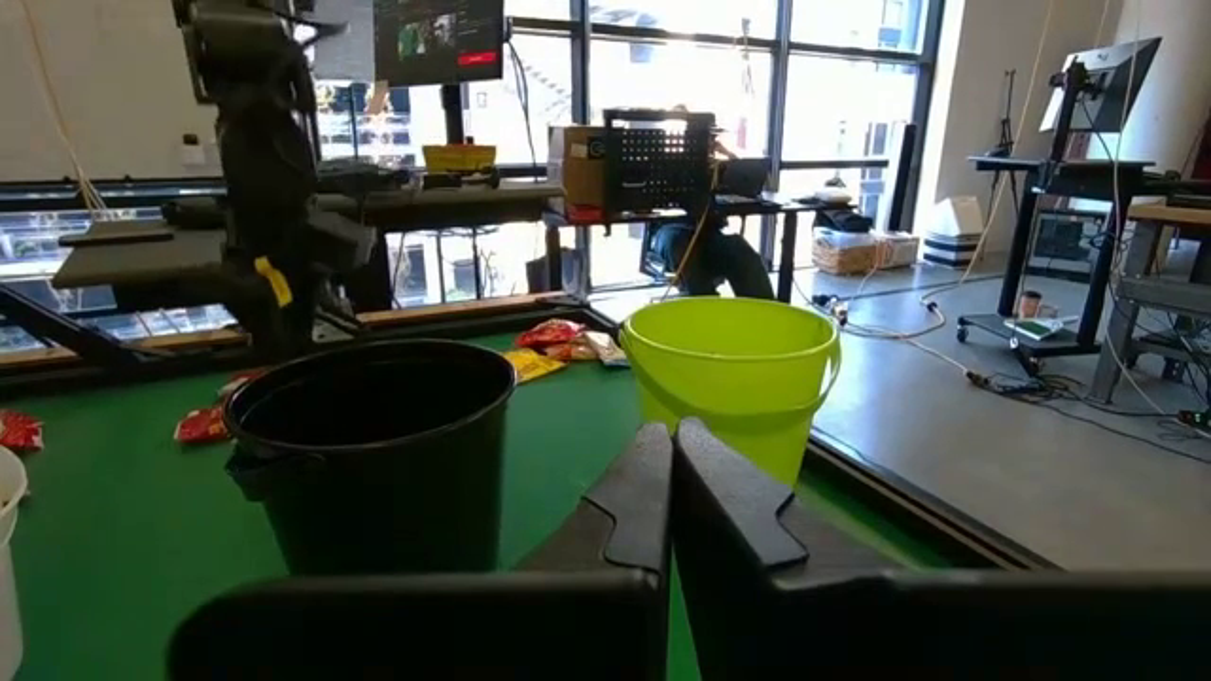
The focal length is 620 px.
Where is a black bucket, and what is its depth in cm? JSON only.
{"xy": [368, 426], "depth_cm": 39.8}
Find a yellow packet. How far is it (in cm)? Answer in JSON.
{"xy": [536, 366], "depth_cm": 65.6}
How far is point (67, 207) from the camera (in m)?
2.442
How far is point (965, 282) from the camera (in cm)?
441.7
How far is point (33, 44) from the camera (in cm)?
228.5
